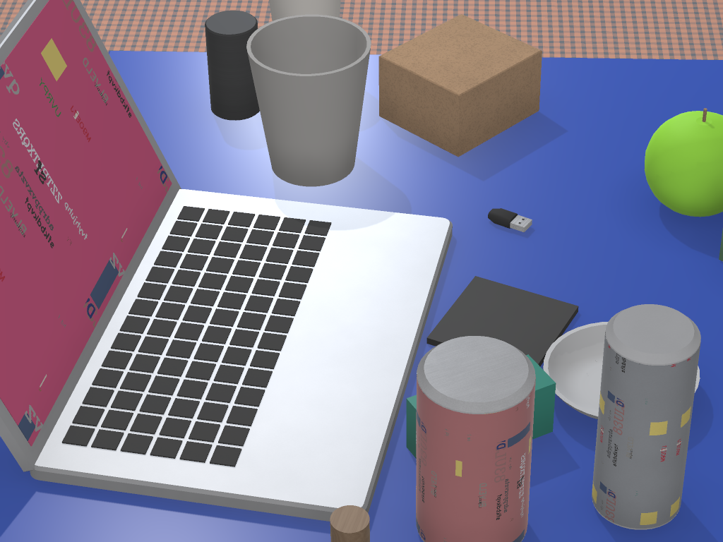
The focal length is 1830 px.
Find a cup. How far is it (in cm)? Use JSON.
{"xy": [310, 103], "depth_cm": 132.6}
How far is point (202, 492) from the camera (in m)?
1.10
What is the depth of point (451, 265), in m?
1.30
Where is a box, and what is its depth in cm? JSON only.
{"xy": [459, 84], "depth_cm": 139.0}
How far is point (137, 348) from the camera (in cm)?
120.9
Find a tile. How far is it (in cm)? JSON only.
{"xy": [505, 317], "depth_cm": 124.1}
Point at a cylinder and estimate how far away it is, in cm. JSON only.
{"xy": [231, 65], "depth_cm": 142.8}
